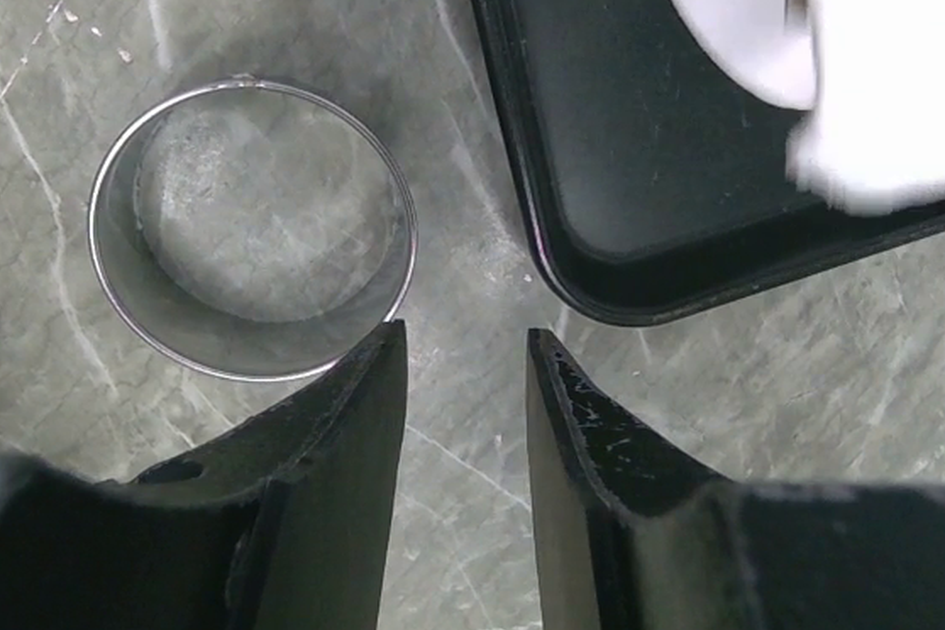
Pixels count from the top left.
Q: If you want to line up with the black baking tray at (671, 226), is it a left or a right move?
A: right
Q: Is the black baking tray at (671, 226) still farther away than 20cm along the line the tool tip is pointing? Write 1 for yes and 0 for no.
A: 0
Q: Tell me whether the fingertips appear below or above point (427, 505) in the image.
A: above
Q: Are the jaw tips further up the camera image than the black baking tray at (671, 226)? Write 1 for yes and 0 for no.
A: 0
